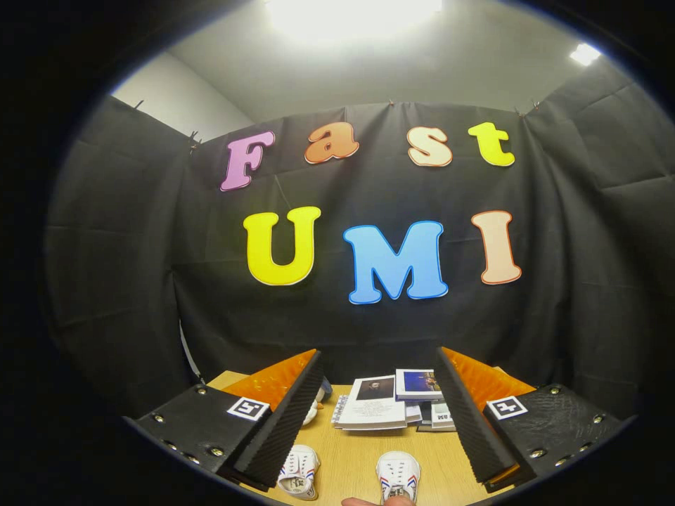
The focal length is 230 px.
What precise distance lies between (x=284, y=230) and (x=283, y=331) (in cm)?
45.3

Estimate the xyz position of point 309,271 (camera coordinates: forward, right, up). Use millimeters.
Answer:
(845, -104, -77)

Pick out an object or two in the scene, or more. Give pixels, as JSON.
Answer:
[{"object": "wooden table", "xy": [352, 456]}]

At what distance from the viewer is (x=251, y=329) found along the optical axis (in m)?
0.88

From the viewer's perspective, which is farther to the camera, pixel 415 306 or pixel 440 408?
pixel 415 306

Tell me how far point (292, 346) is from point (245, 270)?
1.306 feet

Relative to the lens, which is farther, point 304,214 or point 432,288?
point 304,214

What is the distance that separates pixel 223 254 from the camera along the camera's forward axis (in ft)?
3.12

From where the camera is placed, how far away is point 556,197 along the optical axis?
600 millimetres

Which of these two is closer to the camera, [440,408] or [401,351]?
[440,408]

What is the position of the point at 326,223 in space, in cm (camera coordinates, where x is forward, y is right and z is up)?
(85.7, -4.3, 12.5)

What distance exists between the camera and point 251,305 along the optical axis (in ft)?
2.92

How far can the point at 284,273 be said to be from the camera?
0.86 meters

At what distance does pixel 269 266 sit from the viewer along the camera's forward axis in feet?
2.90

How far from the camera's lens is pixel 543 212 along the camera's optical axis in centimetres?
63.0

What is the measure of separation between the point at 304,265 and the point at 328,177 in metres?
0.41

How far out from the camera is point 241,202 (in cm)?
97.4

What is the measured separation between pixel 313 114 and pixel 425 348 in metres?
1.33
